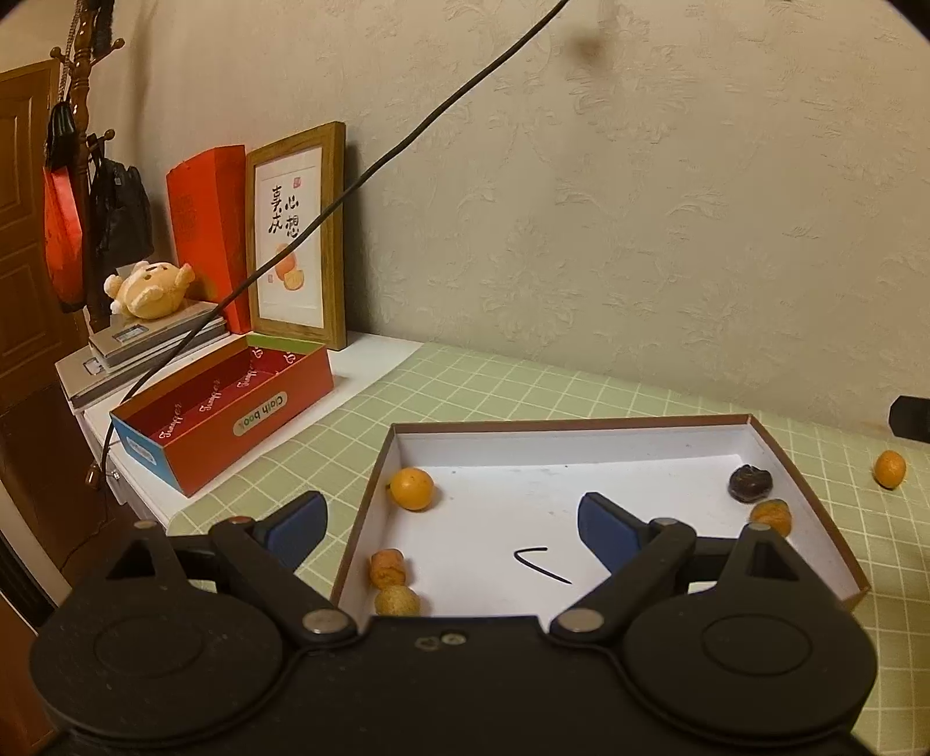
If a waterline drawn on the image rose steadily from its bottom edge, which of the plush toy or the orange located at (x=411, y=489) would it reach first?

The orange.

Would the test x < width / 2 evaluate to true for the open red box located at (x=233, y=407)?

Yes.

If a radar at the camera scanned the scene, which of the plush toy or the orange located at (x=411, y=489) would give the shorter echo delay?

The orange.

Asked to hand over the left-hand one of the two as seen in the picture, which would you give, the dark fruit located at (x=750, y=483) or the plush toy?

The plush toy.

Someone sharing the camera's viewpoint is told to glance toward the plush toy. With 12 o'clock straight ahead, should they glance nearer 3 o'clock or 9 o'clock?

9 o'clock.

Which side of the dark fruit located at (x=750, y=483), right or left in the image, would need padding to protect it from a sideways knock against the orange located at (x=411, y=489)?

Left.

